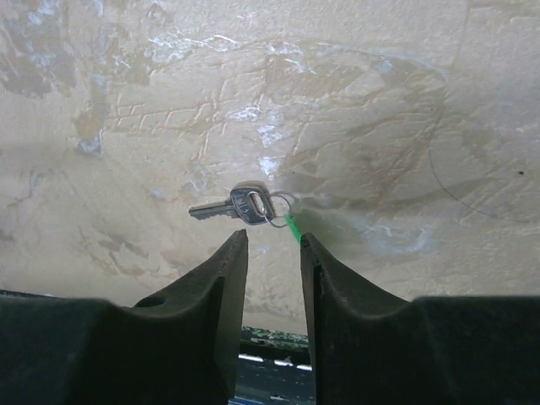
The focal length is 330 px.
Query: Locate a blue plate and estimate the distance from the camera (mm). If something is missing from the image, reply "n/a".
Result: n/a
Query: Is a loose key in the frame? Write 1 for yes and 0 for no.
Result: 1
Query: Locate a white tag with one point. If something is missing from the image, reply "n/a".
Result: n/a
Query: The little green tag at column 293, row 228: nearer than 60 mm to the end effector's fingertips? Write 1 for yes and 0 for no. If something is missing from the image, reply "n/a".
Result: 1
